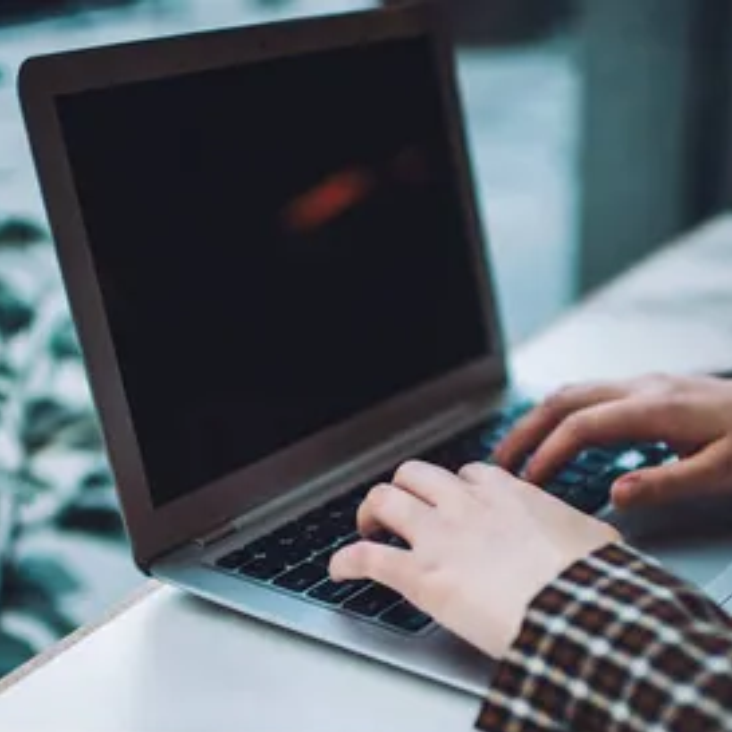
what depth is the laptop keyboard at pixel column 336, row 526 at
Answer:
That's 0.952 meters.
Quick one: depth of the shirt cuff at pixel column 583, row 668?
Answer:
Somewhere near 0.754 meters.
